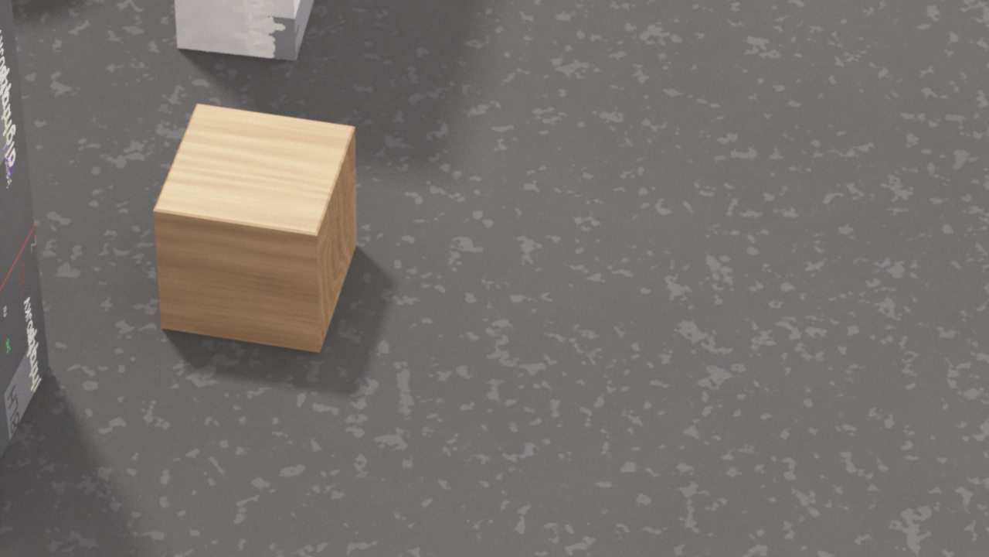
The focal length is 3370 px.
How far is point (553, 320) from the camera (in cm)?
94.5
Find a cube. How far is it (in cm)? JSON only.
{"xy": [256, 227], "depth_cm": 90.5}
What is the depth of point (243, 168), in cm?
92.1
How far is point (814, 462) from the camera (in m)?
0.907
